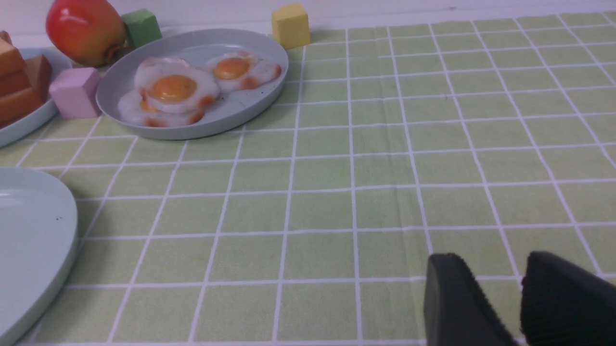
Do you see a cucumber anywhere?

no

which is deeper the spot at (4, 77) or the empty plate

Looks like the spot at (4, 77).

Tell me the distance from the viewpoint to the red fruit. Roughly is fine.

Around 45 cm.

